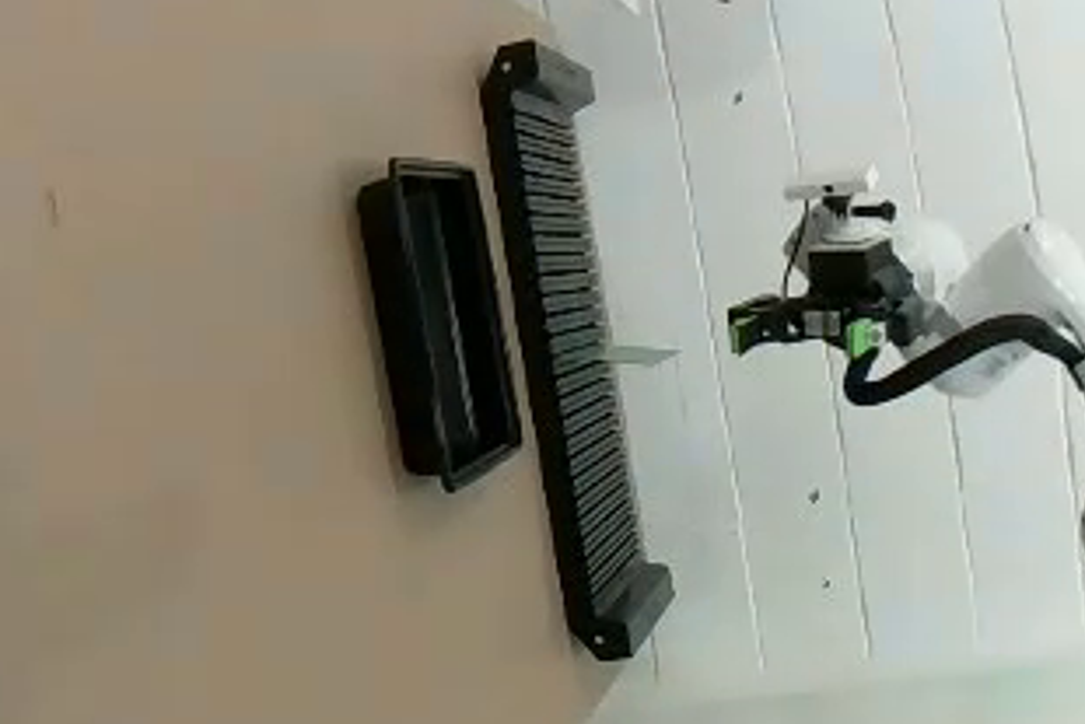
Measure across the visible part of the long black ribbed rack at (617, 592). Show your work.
True span ≈ 47.0 cm
Opposite edges: (527, 45), (626, 656)
Apparent span = √((626 − 527)² + (656 − 45)²) = 619 px
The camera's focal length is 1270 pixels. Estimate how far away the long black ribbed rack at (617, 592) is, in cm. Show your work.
Depth = focal length × true span ÷ apparent span = 1270 × 47.0 ÷ 619 = 96.4 cm
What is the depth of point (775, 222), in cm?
206.8
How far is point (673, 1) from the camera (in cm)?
203.4
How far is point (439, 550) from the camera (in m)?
0.743
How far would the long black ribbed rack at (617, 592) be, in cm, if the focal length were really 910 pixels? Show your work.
Depth = focal length × true span ÷ apparent span = 910 × 47.0 ÷ 619 = 69.1 cm
